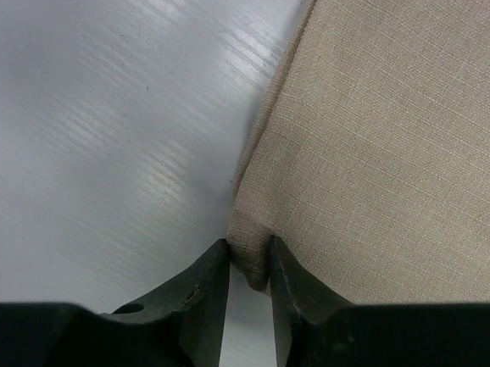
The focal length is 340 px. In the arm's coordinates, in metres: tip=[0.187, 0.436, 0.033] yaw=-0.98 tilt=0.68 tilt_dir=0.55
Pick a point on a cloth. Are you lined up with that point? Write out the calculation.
Cloth: at (386, 162)
Where the gripper would land if it went straight down: (249, 246)
Error right in the image ≈ 0.059 m
Error up in the image ≈ 0.036 m
Image right, in the arm's axes = (cos(yaw), sin(yaw)) = (cos(-0.98), sin(-0.98)) = (0.557, -0.830)
Image up, in the arm's axes = (-sin(yaw), cos(yaw)) = (0.830, 0.557)
Move = error right · image right + error up · image up = 0.059 · (0.557, -0.830) + 0.036 · (0.830, 0.557) = (0.063, -0.029) m
Target = tip + move = (0.187, 0.436) + (0.063, -0.029) = (0.250, 0.407) m
Distance to move = √(0.063² + (-0.029)²) = 0.069 m
Lined up (within 0.02 m)? 0.069 ≥ 0.02, so no
